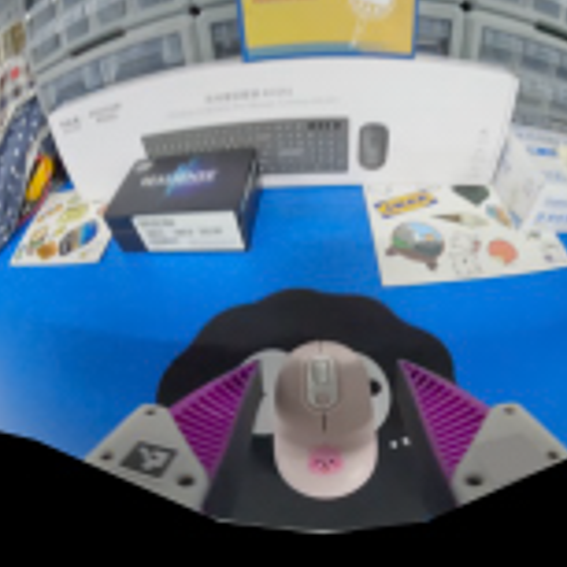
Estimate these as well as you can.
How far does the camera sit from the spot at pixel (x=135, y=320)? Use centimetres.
I'd estimate 26.5 cm.
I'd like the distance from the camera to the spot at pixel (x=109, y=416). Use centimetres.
Looks like 21.2 cm.
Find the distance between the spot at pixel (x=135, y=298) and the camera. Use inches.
Around 11.0 in.
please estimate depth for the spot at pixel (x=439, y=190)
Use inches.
About 12.3 in.
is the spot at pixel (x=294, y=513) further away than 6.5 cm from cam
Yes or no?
Yes.
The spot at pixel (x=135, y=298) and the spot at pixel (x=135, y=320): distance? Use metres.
It's about 0.025 m.
